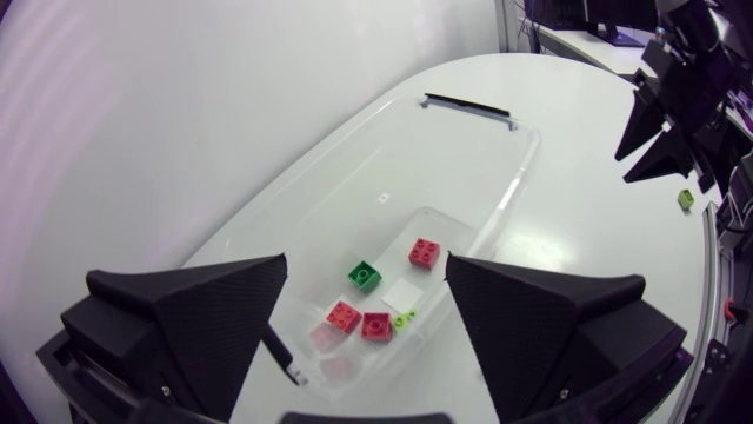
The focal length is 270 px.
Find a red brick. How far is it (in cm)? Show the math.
Position in the image: (426, 251)
Endpoints: (419, 268), (428, 240)
Size in the image = sqrt((428 - 419)^2 + (268 - 240)^2) = 29 px
Physical size: about 3.9 cm
Distance from the camera = focal length * physical size / size in the image = 270 * 3.9 / 29 = 36.3 cm
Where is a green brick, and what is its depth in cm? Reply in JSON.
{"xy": [365, 277], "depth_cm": 33.3}
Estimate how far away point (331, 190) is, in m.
0.288
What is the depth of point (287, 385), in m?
0.270
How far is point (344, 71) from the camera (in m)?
0.630
